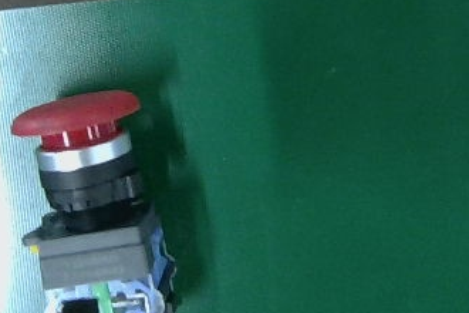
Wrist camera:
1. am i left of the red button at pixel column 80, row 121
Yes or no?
no
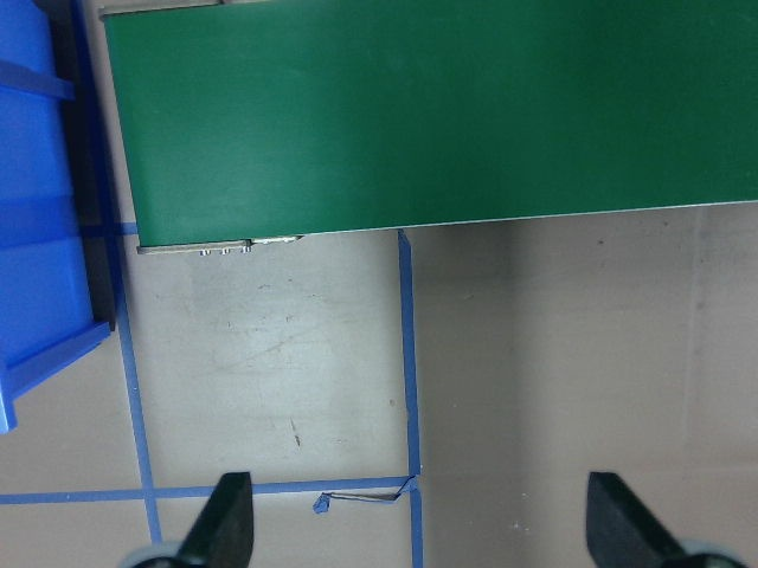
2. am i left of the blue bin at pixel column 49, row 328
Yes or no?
no
